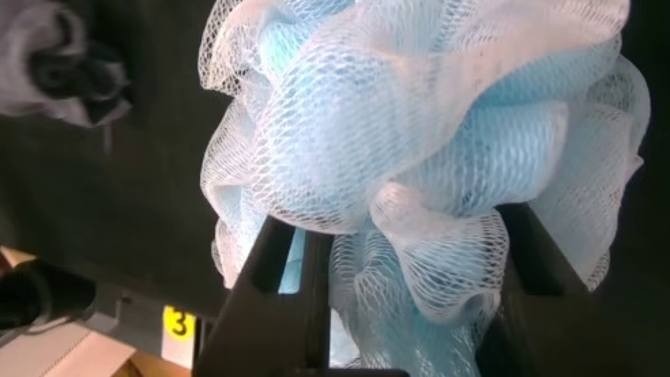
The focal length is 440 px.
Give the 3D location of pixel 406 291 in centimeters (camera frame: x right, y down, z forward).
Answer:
(1.6, 2.3, 9.8)

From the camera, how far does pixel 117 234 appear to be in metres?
0.451

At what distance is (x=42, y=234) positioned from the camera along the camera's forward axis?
522mm

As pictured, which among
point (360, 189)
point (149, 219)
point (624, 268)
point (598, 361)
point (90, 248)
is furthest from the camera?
point (90, 248)

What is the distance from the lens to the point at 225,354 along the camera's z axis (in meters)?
0.071

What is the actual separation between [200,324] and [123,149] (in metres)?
0.271

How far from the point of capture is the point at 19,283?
546 millimetres

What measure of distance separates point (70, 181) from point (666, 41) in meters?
0.473

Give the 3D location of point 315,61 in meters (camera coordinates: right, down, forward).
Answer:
(-0.004, -0.023, 0.081)

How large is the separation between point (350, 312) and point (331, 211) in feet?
0.085

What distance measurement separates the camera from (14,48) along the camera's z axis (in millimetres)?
266

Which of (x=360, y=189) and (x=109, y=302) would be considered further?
(x=109, y=302)

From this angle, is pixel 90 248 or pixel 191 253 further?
pixel 90 248

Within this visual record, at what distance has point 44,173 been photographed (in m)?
0.448

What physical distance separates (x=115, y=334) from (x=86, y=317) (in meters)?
0.043

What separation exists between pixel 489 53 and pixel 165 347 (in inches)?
23.85

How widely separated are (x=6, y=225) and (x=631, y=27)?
0.649 m

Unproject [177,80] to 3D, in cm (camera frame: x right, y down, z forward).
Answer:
(-10.5, -7.3, 30.1)

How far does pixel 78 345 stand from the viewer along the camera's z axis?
6.973ft

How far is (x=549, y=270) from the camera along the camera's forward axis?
83 millimetres

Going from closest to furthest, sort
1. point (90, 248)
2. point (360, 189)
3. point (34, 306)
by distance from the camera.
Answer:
1. point (360, 189)
2. point (90, 248)
3. point (34, 306)

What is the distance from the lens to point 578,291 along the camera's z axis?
7.8 cm

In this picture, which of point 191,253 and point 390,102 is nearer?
point 390,102
